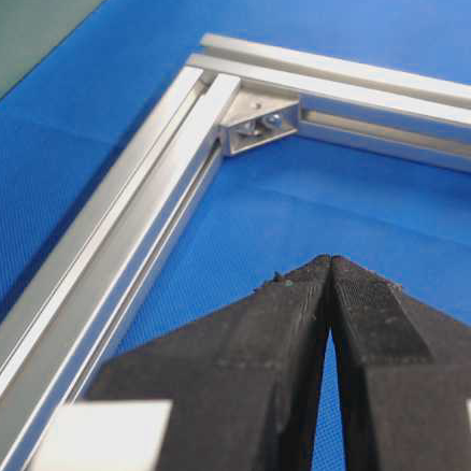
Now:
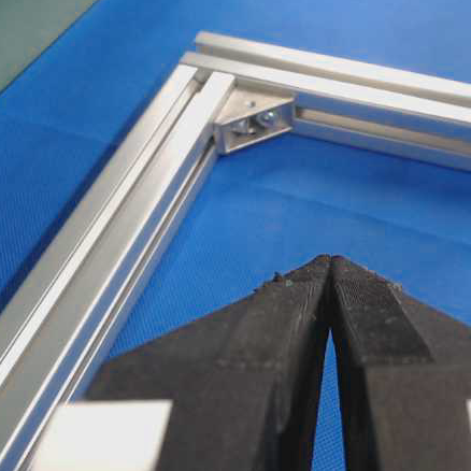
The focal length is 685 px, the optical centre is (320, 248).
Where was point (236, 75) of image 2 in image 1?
[241, 77]
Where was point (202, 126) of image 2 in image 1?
[208, 127]
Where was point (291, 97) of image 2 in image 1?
[297, 99]
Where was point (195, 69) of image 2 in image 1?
[201, 70]
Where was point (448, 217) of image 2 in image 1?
[451, 219]
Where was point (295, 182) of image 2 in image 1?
[299, 183]
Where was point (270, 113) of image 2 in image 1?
[276, 115]
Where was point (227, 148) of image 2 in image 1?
[232, 150]
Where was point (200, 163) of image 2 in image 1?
[206, 165]
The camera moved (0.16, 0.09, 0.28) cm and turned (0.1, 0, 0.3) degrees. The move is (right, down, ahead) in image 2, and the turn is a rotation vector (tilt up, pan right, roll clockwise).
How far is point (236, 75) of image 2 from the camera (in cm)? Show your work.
Same point in image 1: (241, 77)
Lens distortion: small
With the camera's turn undone = (241, 77) rotated by (-0.1, 0, -0.3) degrees = (240, 79)
Shift in x = 240 - 236 = 4 px, too small to triangulate
Estimated depth ~ 32.5 cm
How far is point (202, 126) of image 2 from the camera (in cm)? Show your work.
Same point in image 1: (208, 127)
Lens distortion: small
With the camera's turn undone = (208, 127) rotated by (-0.1, 0, -0.3) degrees = (207, 129)
Shift in x = 207 - 202 = 5 px, too small to triangulate
Estimated depth ~ 30.1 cm
